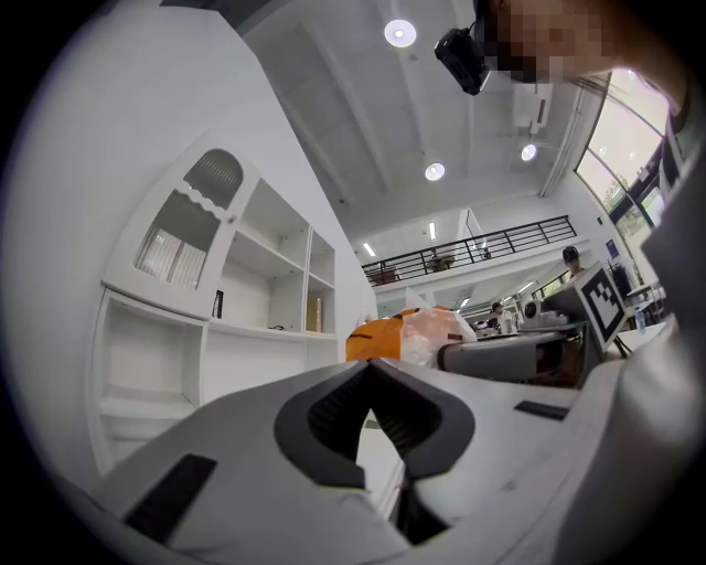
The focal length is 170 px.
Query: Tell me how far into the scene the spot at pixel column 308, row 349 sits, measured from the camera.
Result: 97.3 centimeters
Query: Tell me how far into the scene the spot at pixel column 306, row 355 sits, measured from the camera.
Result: 96.6 centimeters
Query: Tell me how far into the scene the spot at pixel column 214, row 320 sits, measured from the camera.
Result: 37.9 centimeters
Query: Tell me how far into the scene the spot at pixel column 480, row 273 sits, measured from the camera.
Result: 263.7 centimeters
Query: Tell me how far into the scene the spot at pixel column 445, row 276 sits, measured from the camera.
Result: 284.0 centimeters
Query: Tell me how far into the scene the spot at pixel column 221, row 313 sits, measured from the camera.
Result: 56.5 centimeters
